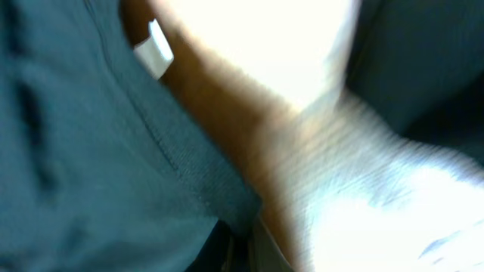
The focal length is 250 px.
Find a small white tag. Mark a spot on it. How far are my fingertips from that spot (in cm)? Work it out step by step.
Where the fingertips would meet: pixel (239, 225), depth ≈ 9.5 cm
Small white tag: pixel (153, 53), depth ≈ 13.3 cm
Forward = object depth − fingertip depth = 13.3 − 9.5 = 3.8 cm
Right of the fingertips ≈ -4.7 cm
Down from the fingertips ≈ -7.9 cm
Total distance = √(forward² + right² + down²) = √(3.8² + (-4.7)² + (-7.9)²) = 9.9 cm
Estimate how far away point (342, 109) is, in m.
0.118
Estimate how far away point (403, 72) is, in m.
0.107
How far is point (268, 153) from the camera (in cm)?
13.8
